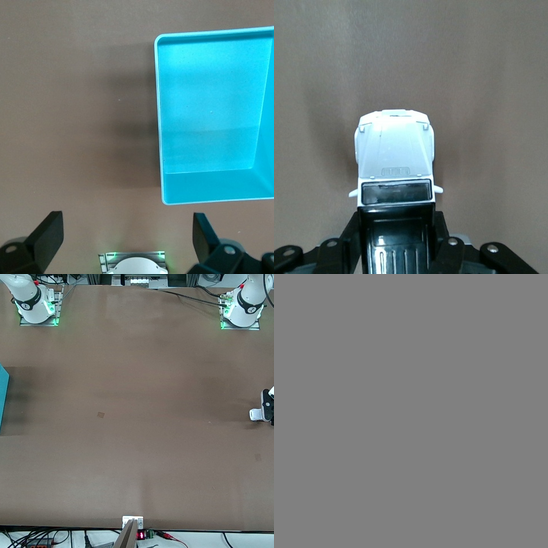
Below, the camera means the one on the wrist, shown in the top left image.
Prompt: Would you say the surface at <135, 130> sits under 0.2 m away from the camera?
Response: No.

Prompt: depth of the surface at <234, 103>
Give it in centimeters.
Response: 46.0 cm.

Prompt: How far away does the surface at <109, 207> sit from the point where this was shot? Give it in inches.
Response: 23.1 in.

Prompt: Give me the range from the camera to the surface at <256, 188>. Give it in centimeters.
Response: 46.1 cm.

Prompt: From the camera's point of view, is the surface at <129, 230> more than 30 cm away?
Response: Yes.

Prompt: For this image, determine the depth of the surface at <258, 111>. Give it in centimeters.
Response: 46.6 cm.

